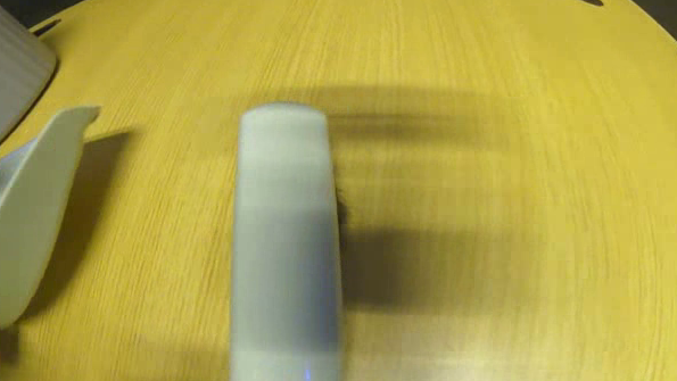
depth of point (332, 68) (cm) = 20.4
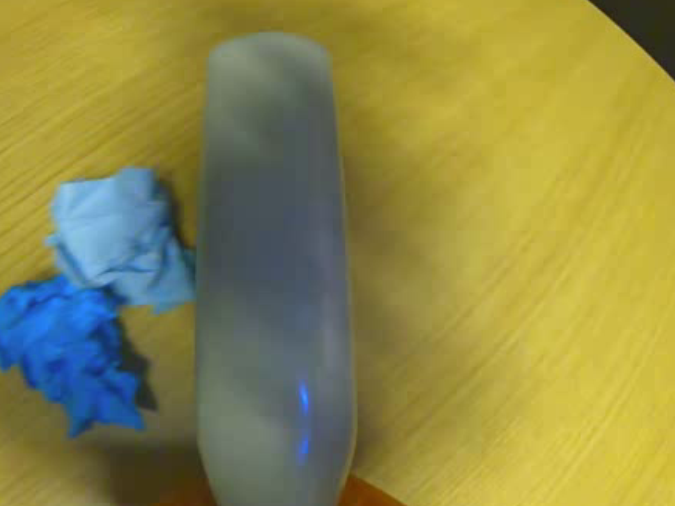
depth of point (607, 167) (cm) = 21.6
